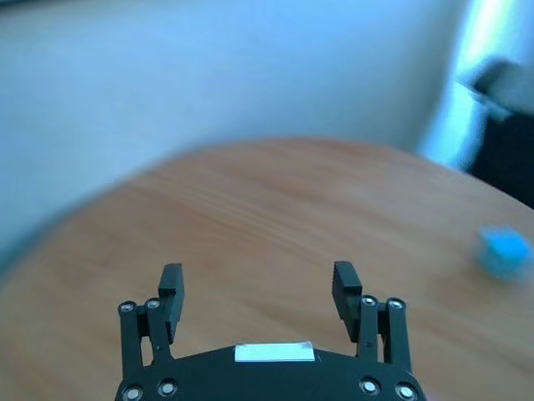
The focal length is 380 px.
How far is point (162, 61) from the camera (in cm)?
48.6
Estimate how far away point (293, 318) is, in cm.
33.6
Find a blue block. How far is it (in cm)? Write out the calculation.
Pixel: (506, 251)
Endpoints: (487, 273), (520, 234)
Size in the image = sqrt((520 - 487)**2 + (273 - 234)**2) = 51 px
True size ~ 4.6 cm
Depth = focal length * true size / size in the image = 380 * 4.6 / 51 = 34.3 cm
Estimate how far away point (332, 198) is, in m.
0.457
